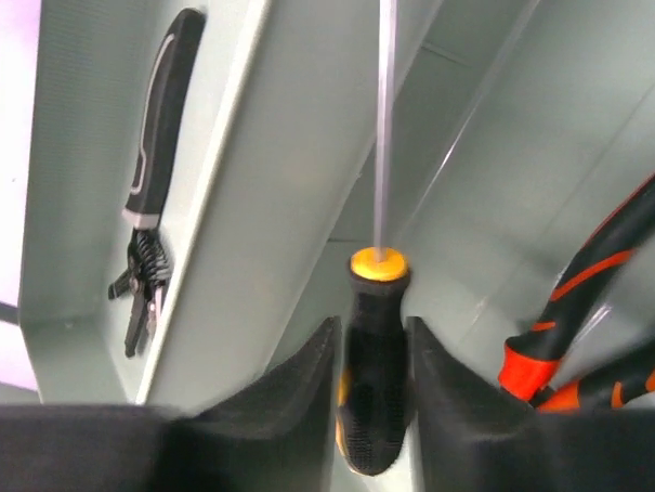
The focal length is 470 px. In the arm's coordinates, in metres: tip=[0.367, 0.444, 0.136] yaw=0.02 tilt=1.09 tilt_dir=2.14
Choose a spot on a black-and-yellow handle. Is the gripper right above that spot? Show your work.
Black-and-yellow handle: pixel (372, 400)
Spot straight below the gripper: (530, 300)
Gap right in the image ≈ 0.016 m, ignoring height (the point only appears left of the landing spot because of the viewpoint)
Gap up in the image ≈ -0.017 m
Image right, in the arm's axes = (cos(yaw), sin(yaw)) = (cos(0.02), sin(0.02)) = (1.000, 0.020)
Image up, in the arm's axes = (-sin(yaw), cos(yaw)) = (-0.020, 1.000)
Move = gap right * image right + gap up * image up = 0.016 * (1.000, 0.020) + (-0.017) * (-0.020, 1.000) = (0.016, -0.017) m
New position = tip + move = (0.367, 0.444) + (0.016, -0.017) = (0.383, 0.427) m
Length of the move = sqrt(0.016^2 + (-0.017)^2) = 0.023 m
Lined up (within 0.02 m)? 0.023 >= 0.02, so no
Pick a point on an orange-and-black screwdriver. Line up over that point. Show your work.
Orange-and-black screwdriver: pixel (535, 349)
Spot straight below the gripper: (530, 300)
Gap right in the image ≈ 0.011 m
Gap up in the image ≈ -0.019 m
Image right, in the arm's axes = (cos(yaw), sin(yaw)) = (cos(0.02), sin(0.02)) = (1.000, 0.020)
Image up, in the arm's axes = (-sin(yaw), cos(yaw)) = (-0.020, 1.000)
Move = gap right * image right + gap up * image up = 0.011 * (1.000, 0.020) + (-0.019) * (-0.020, 1.000) = (0.011, -0.019) m
New position = tip + move = (0.367, 0.444) + (0.011, -0.019) = (0.378, 0.425) m
Length of the move = sqrt(0.011^2 + (-0.019)^2) = 0.022 m
Lined up before moving (within 0.02 m)? 0.022 >= 0.02, so no
